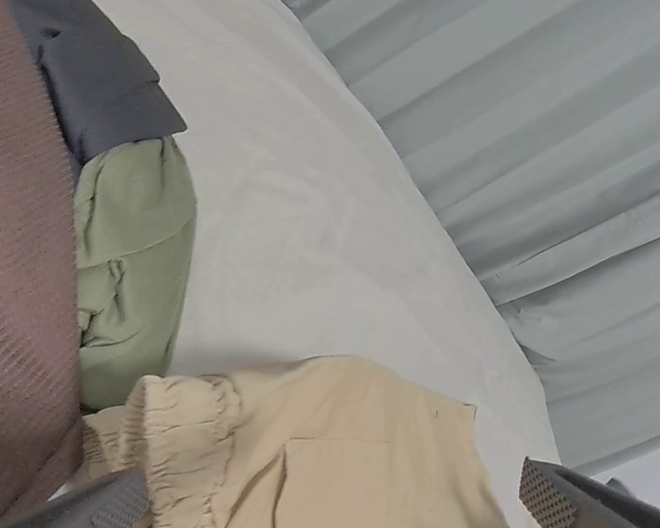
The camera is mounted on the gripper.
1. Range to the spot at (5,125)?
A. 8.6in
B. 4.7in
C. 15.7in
B
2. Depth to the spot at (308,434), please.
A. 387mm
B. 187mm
B
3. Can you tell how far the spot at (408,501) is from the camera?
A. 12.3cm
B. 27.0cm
B
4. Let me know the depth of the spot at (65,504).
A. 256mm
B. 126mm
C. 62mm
C
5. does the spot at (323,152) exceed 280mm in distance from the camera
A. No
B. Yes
B
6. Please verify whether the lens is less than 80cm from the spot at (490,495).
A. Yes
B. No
A
